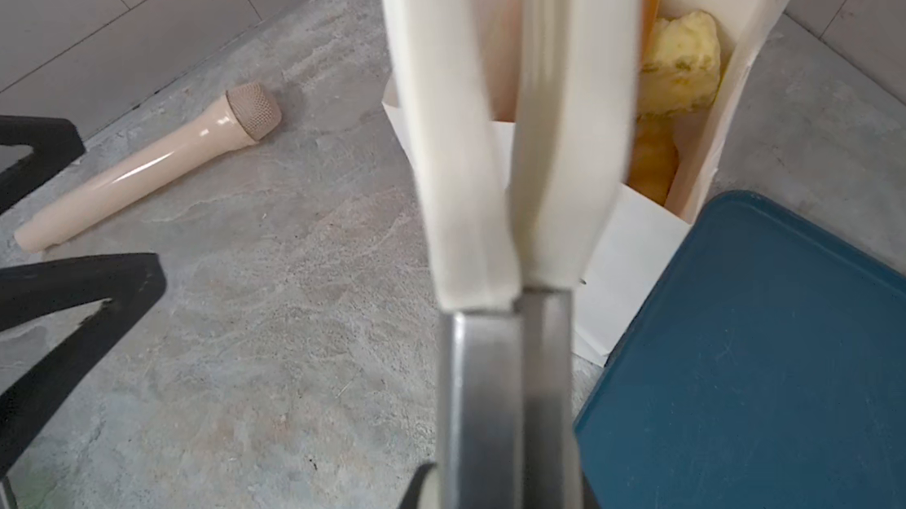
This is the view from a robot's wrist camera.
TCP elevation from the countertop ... 31.6 centimeters
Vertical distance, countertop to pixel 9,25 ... 8.5 centimeters
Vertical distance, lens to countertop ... 42.2 centimeters
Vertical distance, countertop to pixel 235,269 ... 0.0 centimeters
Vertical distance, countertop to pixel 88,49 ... 3.0 centimeters
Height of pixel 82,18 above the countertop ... 5.6 centimeters
